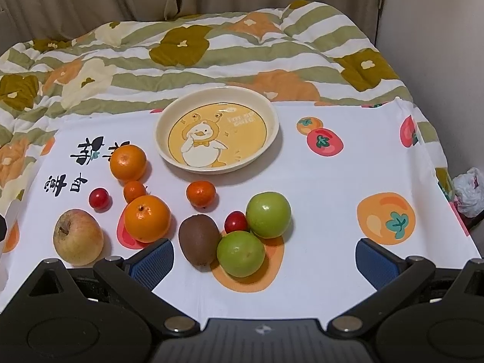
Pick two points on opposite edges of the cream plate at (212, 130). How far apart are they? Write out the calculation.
True span ≈ 19.6 cm
Opposite edges: (155, 140), (278, 121)
Apparent span = √((278 − 155)² + (140 − 121)²) = 124 px
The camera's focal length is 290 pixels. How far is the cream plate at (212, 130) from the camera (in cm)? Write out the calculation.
Depth = focal length × true span / apparent span = 290 × 19.6 / 124 = 45.8 cm
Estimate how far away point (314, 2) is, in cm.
106.7
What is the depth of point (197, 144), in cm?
45.1
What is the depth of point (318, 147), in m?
0.451
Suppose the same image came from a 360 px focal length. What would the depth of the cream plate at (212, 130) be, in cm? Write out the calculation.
Depth = focal length × true span / apparent span = 360 × 19.6 / 124 = 56.9 cm
